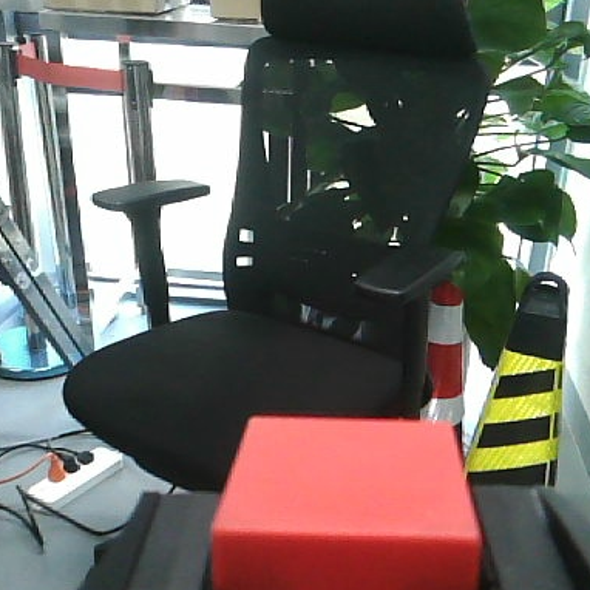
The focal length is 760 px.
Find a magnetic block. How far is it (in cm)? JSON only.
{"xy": [348, 536], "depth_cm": 9.1}
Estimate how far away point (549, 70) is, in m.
1.78
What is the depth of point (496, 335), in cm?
167.7
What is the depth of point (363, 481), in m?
0.10
